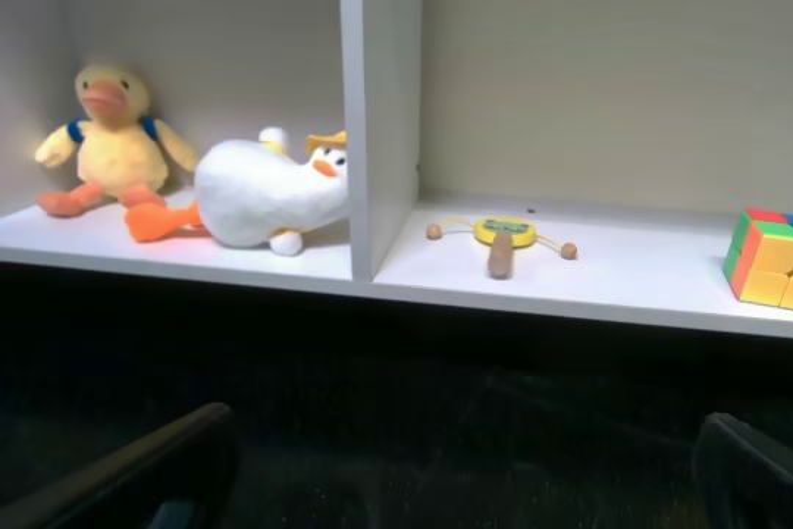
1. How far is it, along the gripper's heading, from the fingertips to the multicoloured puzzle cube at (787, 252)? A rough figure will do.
Approximately 186 mm.
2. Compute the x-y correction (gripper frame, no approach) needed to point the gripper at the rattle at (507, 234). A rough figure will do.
The in-plane displacement from the gripper axis to the rattle at (507, 234) amounts to 25 mm to the right and 78 mm down.
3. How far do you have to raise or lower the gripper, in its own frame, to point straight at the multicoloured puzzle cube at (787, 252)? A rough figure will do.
It's 52 mm down in the gripper's frame.
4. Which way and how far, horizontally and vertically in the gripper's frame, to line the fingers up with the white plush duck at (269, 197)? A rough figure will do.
It's 136 mm to the left and 35 mm down.
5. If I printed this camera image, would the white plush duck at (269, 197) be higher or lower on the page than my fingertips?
The white plush duck at (269, 197) is higher in the camera image.
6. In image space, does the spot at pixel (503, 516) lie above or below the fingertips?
The spot at pixel (503, 516) appears below the fingertips in the shot.
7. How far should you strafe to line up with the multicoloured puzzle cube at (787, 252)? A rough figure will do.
187 mm to the right.
